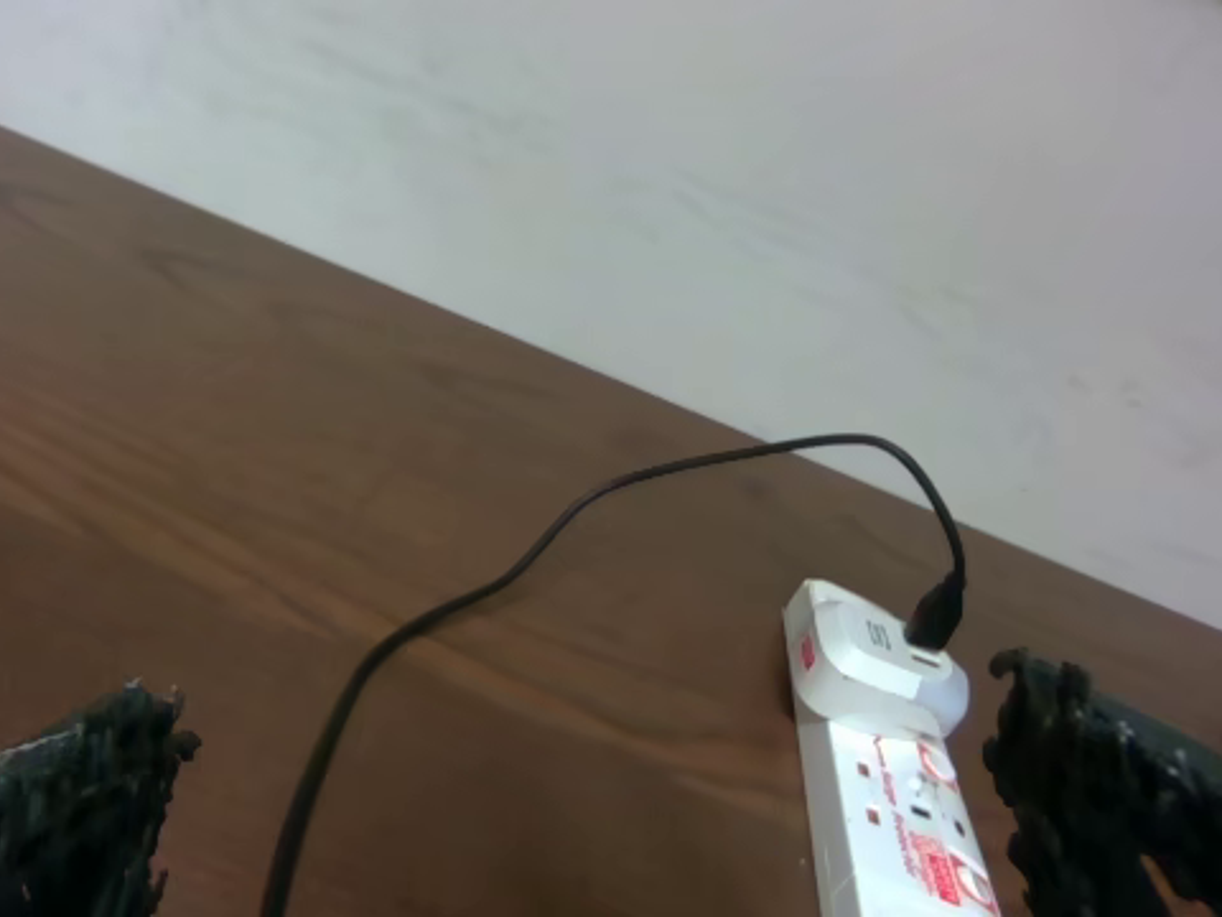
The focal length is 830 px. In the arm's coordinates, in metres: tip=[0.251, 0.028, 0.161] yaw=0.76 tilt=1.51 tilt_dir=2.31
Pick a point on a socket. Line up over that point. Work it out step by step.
Socket: at (907, 829)
Spot straight below the gripper: below the image
Error right in the image ~ 0.176 m
Error up in the image ~ 0.132 m
Image right, in the arm's axes = (cos(yaw), sin(yaw)) = (cos(0.76), sin(0.76)) = (0.725, 0.689)
Image up, in the arm's axes = (-sin(yaw), cos(yaw)) = (-0.689, 0.725)
Move = error right * image right + error up * image up = 0.176 * (0.725, 0.689) + 0.132 * (-0.689, 0.725) = (0.037, 0.217) m
New position = tip + move = (0.251, 0.028) + (0.037, 0.217) = (0.288, 0.245) m
Length of the move = sqrt(0.037**2 + 0.217**2) = 0.220 m
Lined up before the move (within 0.02 m)? 0.220 >= 0.02, so no
